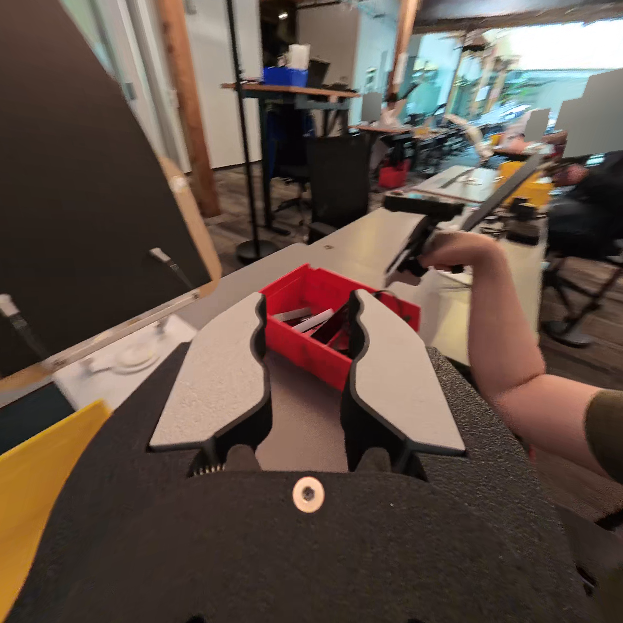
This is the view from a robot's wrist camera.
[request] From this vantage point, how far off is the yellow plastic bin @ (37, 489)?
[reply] 30.4 cm
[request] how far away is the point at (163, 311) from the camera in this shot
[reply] 40.5 cm
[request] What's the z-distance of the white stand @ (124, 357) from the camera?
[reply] 49.2 cm
